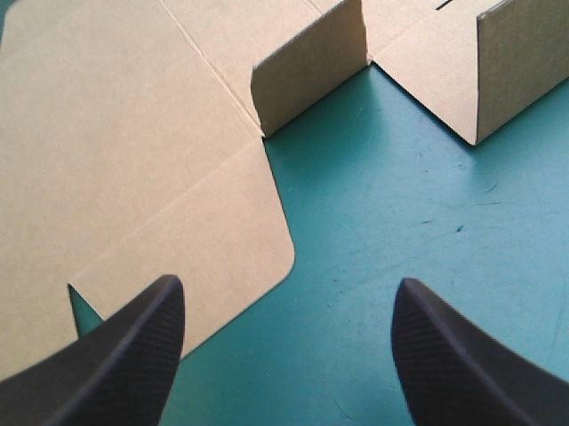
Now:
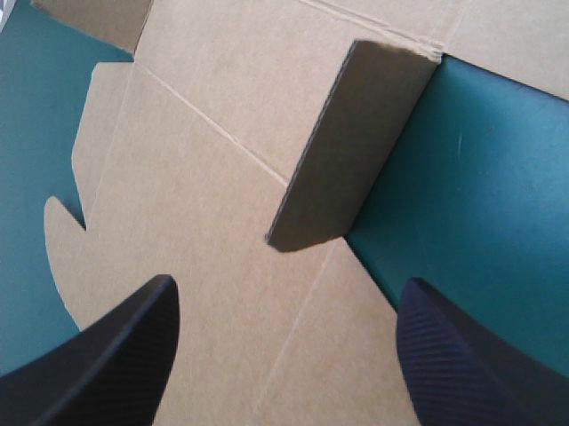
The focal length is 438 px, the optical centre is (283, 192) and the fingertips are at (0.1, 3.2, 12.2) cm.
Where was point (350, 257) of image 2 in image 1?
[261, 156]
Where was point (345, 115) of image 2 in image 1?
[328, 31]
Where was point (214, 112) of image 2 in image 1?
[194, 31]
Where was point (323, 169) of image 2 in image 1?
[300, 55]
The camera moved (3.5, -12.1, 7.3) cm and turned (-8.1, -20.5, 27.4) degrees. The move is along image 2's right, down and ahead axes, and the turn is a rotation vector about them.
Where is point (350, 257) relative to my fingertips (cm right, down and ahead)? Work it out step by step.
Match in image 1: (261, 156)
Lens distortion: small
Without the rotation = (261, 156) rotated by (8.1, 20.5, -27.4) degrees = (386, 68)
Disparity in y = 68 - 257 = -189 px
Pixels from centre = 68 - 192 = -124 px
Depth = (focal length * move down - pixels from centre * move ahead) / disparity = (438 * (-12.1) - (-124) * 7.3) / (-189) = (-5299.8 - (-905.2)) / (-189) = -4394.6 / (-189) = 23.3 cm
Right of the camera = (x - centre x) * depth / focal length = (350 - 283) * 23.3 / 438 = 3.6 cm
Down from the camera = (y - centre y) * depth / focal length = (257 - 192) * 23.3 / 438 = 3.5 cm
Offset = (right, down, depth) - fingertips = (3.6, 3.5, 23.3) - (0.1, 3.2, 12.2) = (3.5, 0.3, 11.1) cm
Between the fingers? no
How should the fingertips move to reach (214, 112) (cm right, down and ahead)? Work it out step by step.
Match in image 1: (194, 31)
Lens distortion: small
Without the rotation = (194, 31) rotated by (8.1, 20.5, -27.4) degrees = (266, -9)
Disparity in y = -9 - 112 = -121 px
Pixels from centre = -9 - 192 = -201 px
Depth = (focal length * move down - pixels from centre * move ahead) / disparity = (438 * (-12.1) - (-201) * 7.3) / (-121) = (-5299.8 - (-1467.3)) / (-121) = -3832.5 / (-121) = 31.7 cm
Right of the camera = (x - centre x) * depth / focal length = (214 - 283) * 31.7 / 438 = -5.0 cm
Down from the camera = (y - centre y) * depth / focal length = (112 - 192) * 31.7 / 438 = -5.8 cm
Offset = (right, down, depth) - fingertips = (-5.0, -5.8, 31.7) - (0.1, 3.2, 12.2) = (-5.1, -9.0, 19.5) cm
Between the fingers? no
